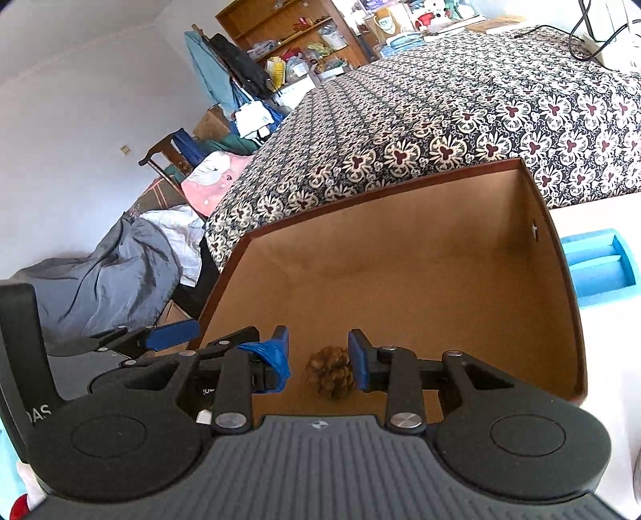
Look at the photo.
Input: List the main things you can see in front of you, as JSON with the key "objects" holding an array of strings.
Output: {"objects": ["black gripper with blue tips", "open brown box", "pinecone", "black-and-white floral cloth", "light blue plastic tray", "pile of grey and white fabric", "wooden shelf unit", "black cable"]}
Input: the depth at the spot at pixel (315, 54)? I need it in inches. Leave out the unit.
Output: 105
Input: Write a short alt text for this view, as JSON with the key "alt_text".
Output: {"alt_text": "A robot gripper reaches over an open brown box holding a pinecone, with a patterned black-and-white cloth and a cluttered room behind it."}
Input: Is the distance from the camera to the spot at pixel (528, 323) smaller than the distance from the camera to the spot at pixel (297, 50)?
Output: Yes
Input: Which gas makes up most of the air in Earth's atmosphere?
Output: Nitrogen
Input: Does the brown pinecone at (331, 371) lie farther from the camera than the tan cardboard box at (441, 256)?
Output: No
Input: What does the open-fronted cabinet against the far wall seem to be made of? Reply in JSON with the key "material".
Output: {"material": "wood"}
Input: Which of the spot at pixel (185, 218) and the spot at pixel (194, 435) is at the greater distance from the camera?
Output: spot at pixel (185, 218)
